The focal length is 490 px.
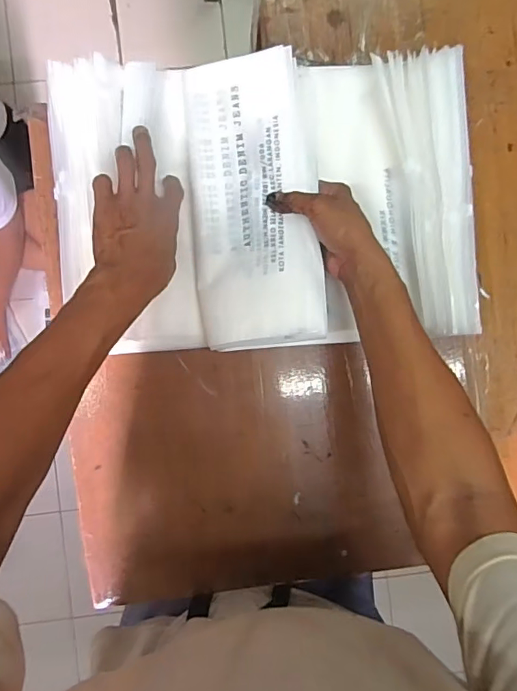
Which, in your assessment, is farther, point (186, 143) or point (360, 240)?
point (186, 143)

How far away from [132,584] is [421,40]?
722 millimetres

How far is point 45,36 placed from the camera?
4.244ft

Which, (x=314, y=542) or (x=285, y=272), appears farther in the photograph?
(x=314, y=542)

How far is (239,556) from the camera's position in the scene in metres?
0.558

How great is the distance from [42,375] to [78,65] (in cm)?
34.1

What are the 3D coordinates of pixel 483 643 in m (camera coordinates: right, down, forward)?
(0.138, 0.183, 0.298)

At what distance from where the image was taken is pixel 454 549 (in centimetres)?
35.5

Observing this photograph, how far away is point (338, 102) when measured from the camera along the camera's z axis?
0.544 m

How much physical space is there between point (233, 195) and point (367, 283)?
0.179 m

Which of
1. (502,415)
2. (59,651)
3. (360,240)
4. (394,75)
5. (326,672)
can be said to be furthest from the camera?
(59,651)

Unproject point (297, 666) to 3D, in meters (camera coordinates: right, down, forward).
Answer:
(0.027, 0.225, 0.340)

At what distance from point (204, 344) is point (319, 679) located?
1.103 ft

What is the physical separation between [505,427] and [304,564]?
29.2 cm

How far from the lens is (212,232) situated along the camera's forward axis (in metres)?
0.532

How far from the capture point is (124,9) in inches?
51.68

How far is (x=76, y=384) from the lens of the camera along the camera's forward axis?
394mm

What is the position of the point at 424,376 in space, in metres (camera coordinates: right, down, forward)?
(0.141, 0.027, 0.413)

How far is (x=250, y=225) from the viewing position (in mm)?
519

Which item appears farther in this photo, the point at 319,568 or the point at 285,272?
the point at 319,568

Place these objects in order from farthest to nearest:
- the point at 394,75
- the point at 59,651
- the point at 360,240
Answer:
the point at 59,651 > the point at 394,75 > the point at 360,240

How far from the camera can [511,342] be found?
1.952 feet

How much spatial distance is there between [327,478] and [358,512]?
0.054 meters
